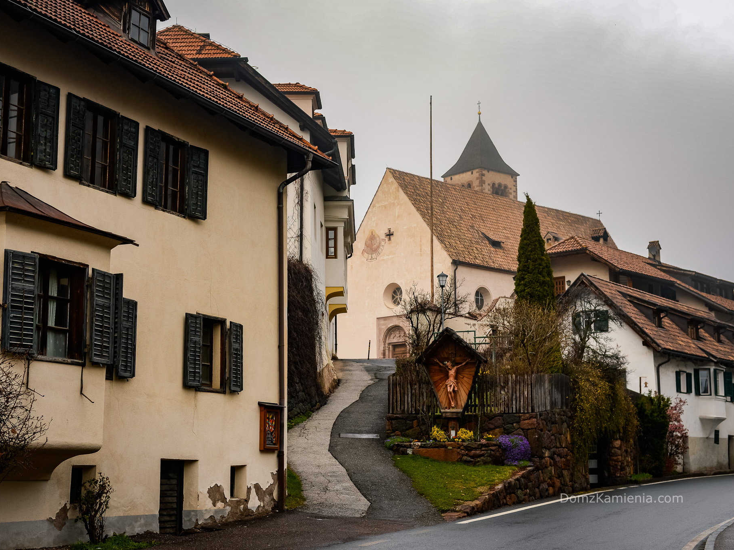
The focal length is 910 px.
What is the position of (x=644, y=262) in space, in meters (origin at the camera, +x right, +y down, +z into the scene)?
(17.18, -0.80, 56.45)

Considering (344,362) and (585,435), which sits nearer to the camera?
(585,435)

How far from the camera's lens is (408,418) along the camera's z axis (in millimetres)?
24934

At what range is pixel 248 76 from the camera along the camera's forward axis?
26468mm

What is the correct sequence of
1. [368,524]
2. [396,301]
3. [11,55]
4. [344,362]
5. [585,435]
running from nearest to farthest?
[11,55]
[368,524]
[585,435]
[344,362]
[396,301]

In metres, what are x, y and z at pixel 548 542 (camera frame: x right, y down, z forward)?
(2.63, 3.87, 13.18)

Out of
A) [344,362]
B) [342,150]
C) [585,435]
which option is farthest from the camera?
[344,362]

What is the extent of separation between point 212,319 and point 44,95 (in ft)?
16.5

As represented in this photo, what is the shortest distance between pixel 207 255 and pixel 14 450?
609cm

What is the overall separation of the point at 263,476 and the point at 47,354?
6.39 meters

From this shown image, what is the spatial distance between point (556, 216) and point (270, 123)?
187 ft

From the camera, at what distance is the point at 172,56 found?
17980 millimetres

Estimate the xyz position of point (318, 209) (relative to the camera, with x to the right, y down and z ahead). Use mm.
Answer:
(-1701, -2295, 31970)

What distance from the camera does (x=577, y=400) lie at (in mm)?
26434

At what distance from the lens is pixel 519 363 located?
84.6ft

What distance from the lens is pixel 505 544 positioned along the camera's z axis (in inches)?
508

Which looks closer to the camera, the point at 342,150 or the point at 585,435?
the point at 585,435

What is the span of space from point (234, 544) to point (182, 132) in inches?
282

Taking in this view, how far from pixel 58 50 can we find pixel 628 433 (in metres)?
24.3

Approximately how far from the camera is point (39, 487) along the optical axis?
12372 millimetres

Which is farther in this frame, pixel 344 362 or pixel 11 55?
pixel 344 362

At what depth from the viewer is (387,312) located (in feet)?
200

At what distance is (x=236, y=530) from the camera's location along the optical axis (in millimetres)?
14918
